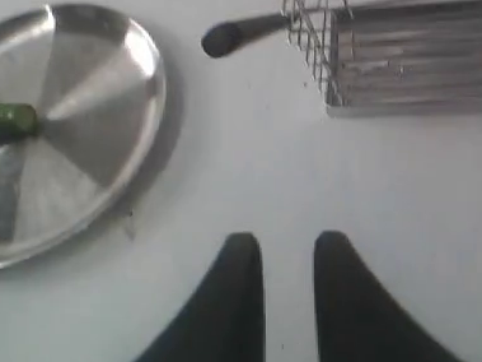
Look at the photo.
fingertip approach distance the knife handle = 45 centimeters
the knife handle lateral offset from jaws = left 2 centimeters
